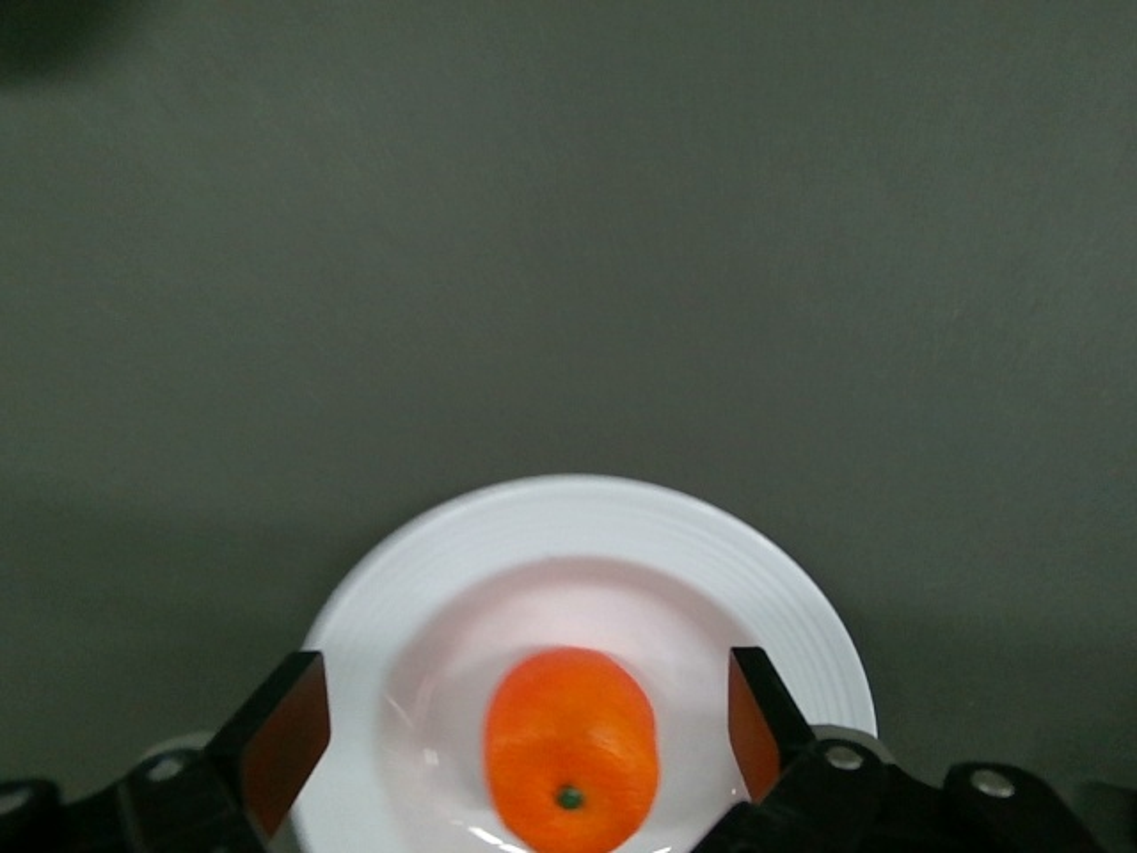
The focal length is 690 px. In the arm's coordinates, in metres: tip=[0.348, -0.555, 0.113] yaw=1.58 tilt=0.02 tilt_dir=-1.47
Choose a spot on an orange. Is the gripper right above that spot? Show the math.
Orange: pixel (571, 720)
Where the gripper would land: (551, 577)
Error right in the picture ≈ 0.008 m
Error up in the picture ≈ -0.042 m
Picture right, in the arm's axes = (cos(yaw), sin(yaw)) = (cos(1.58), sin(1.58)) = (-0.009, 1.000)
Picture up, in the arm's axes = (-sin(yaw), cos(yaw)) = (-1.000, -0.009)
Move = error right × picture right + error up × picture up = 0.008 × (-0.009, 1.000) + (-0.042) × (-1.000, -0.009) = (0.042, 0.008) m
Goal = tip + move = (0.348, -0.555) + (0.042, 0.008) = (0.390, -0.547) m
Distance to move = √(0.042² + 0.008²) = 0.043 m
Lined up (within 0.02 m)? 0.043 ≥ 0.02, so no
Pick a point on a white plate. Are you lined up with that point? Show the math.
White plate: pixel (629, 569)
Where the gripper would land: (551, 577)
Error right in the picture ≈ 0.029 m
Error up in the picture ≈ 0.004 m
Picture right, in the arm's axes = (cos(yaw), sin(yaw)) = (cos(1.58), sin(1.58)) = (-0.009, 1.000)
Picture up, in the arm's axes = (-sin(yaw), cos(yaw)) = (-1.000, -0.009)
Move = error right × picture right + error up × picture up = 0.029 × (-0.009, 1.000) + 0.004 × (-1.000, -0.009) = (-0.004, 0.029) m
Goal = tip + move = (0.348, -0.555) + (-0.004, 0.029) = (0.344, -0.526) m
Distance to move = √((-0.004)² + 0.029²) = 0.029 m
Lined up (within 0.02 m)? 0.029 ≥ 0.02, so no
